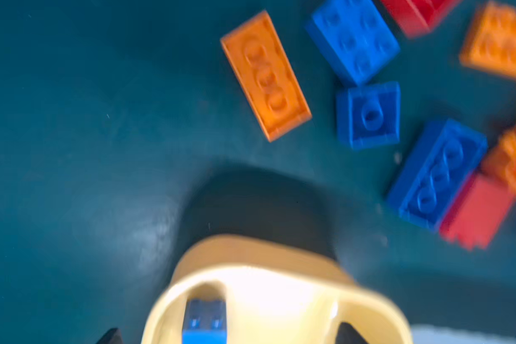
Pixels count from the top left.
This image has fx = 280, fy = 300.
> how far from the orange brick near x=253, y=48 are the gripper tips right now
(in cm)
Approximately 14.7cm.
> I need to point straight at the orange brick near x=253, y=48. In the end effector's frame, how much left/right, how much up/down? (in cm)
Right by 1.8cm, up by 7.3cm.
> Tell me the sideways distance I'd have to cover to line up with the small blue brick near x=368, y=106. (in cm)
Right by 9.1cm.
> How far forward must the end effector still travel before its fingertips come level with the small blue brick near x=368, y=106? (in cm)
Approximately 11.3cm.
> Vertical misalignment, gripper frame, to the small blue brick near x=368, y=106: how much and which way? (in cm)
Up by 4.3cm.
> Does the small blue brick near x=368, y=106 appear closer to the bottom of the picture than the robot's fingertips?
No.
